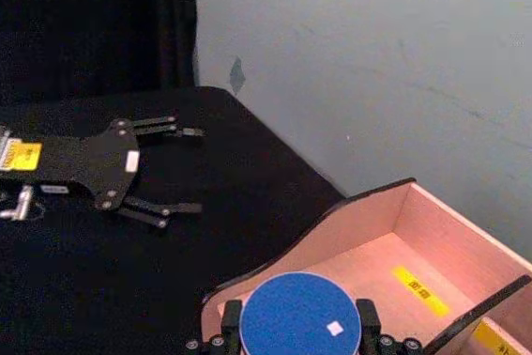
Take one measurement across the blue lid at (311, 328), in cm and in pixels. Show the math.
Actual span ≈ 4.6 cm
Edges: (240, 328), (360, 328)
Span in the image = 360 − 240 = 120 px
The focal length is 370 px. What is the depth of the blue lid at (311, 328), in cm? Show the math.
Depth = focal length × actual span / span in the image = 370 × 4.6 / 120 = 14.2 cm
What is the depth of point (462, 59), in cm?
32.8
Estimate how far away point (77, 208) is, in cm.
44.3
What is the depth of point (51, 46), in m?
0.712
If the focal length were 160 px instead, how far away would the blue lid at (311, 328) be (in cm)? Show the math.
Depth = focal length × actual span / span in the image = 160 × 4.6 / 120 = 6.1 cm
